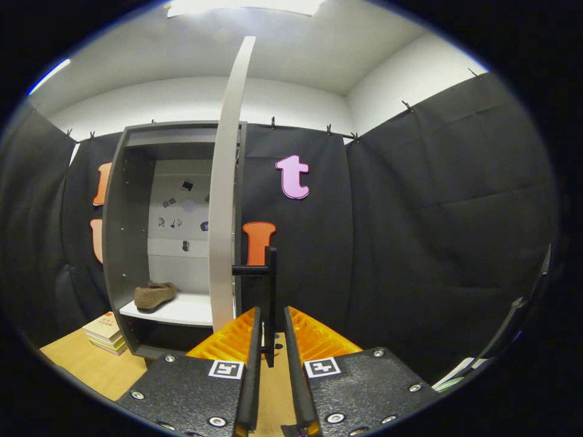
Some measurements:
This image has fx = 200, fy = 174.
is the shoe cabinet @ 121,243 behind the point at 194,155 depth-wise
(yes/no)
no

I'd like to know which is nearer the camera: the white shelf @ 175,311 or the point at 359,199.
The closer one is the white shelf @ 175,311.

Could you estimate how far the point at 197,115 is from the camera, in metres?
Looks like 1.069 m.

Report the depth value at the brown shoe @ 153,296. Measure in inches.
Roughly 15.2 in from the viewpoint.

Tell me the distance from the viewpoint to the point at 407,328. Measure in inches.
I'd estimate 25.4 in.

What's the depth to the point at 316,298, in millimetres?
Estimated at 927 mm.

